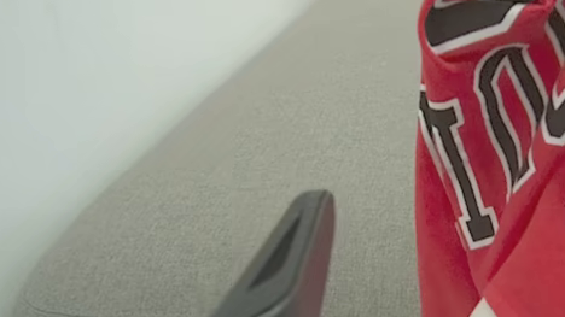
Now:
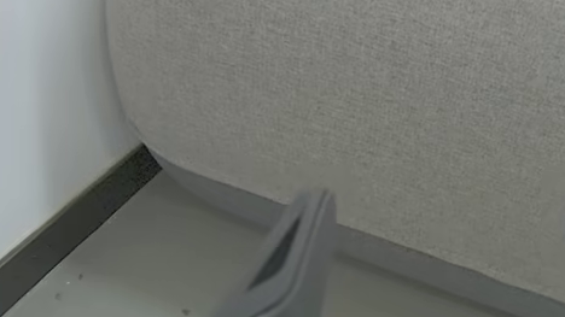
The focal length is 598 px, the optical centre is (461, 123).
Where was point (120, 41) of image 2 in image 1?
out of view
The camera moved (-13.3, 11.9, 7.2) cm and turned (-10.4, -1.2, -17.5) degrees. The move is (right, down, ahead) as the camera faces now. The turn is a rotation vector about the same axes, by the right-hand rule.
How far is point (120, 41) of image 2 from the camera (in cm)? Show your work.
Same point in image 1: out of view, so can't triangulate
Estimated depth ≈ 43.4 cm
